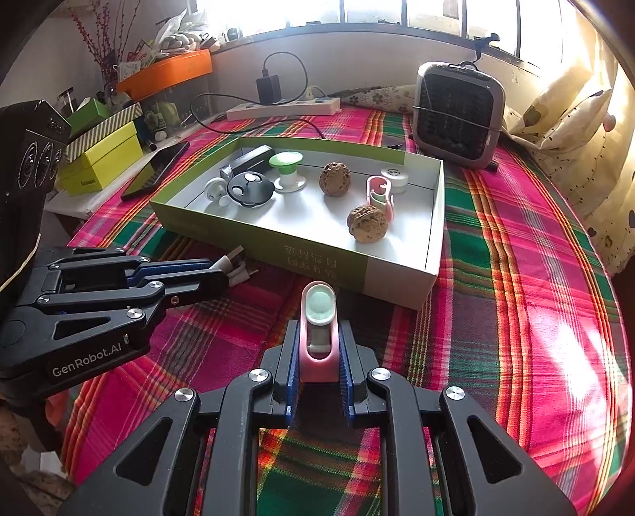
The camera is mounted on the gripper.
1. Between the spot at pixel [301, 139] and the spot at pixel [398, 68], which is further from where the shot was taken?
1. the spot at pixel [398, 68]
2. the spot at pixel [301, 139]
1
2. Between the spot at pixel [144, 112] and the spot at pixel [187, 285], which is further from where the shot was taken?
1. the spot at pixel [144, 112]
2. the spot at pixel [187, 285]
1
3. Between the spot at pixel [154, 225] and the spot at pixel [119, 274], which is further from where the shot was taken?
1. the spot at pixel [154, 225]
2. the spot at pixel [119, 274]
1
